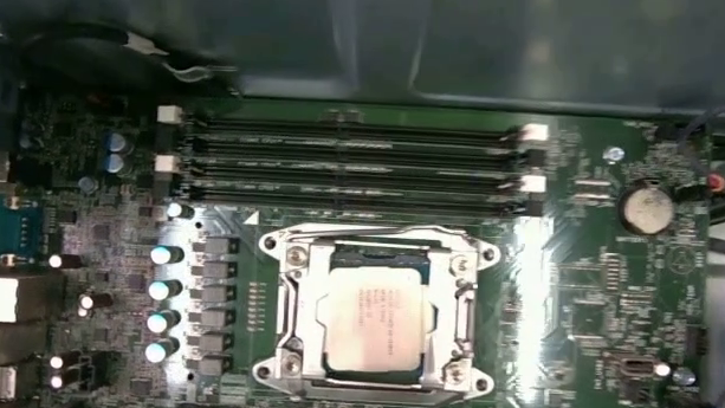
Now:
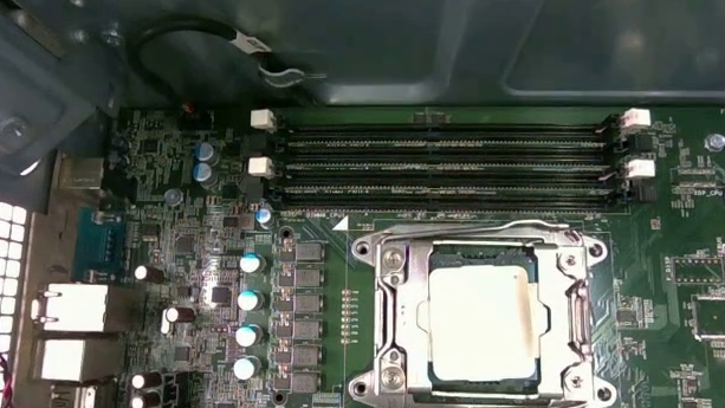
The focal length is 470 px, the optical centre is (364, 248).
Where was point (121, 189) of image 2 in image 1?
[32, 178]
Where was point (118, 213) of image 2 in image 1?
[34, 198]
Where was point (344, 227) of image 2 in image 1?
[254, 222]
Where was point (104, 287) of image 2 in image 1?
[15, 281]
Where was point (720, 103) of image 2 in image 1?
[624, 116]
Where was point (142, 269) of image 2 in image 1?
[56, 257]
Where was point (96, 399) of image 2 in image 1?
[17, 377]
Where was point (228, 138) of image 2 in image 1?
[143, 127]
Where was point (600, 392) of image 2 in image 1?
[478, 382]
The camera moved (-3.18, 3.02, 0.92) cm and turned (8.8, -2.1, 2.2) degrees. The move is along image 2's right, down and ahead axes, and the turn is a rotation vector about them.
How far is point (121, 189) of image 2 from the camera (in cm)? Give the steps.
In image 1: (32, 178)
Lens distortion: small
Corrected for the turn = (32, 178) rotated by (-8.8, 2.1, -2.2) degrees = (59, 264)
Parallax in y = 264 - 189 = 75 px
Pixels from centre = 264 - 248 = 16 px
Depth = (focal length · move down - pixels from centre · move ahead) / parallax = (470 · 3.02 - 16 · 0.92) / 75 = (1419.4 - 14.72) / 75 = 1404.68 / 75 = 18.7 cm
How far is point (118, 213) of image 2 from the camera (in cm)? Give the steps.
In image 1: (34, 198)
Lens distortion: small
Corrected for the turn = (34, 198) rotated by (-8.8, 2.1, -2.2) degrees = (60, 283)
Parallax in y = 283 - 213 = 70 px
Pixels from centre = 283 - 248 = 35 px
Depth = (focal length · move down - pixels from centre · move ahead) / parallax = (470 · 3.02 - 35 · 0.92) / 70 = (1419.4 - 32.2) / 70 = 1387.2 / 70 = 19.8 cm
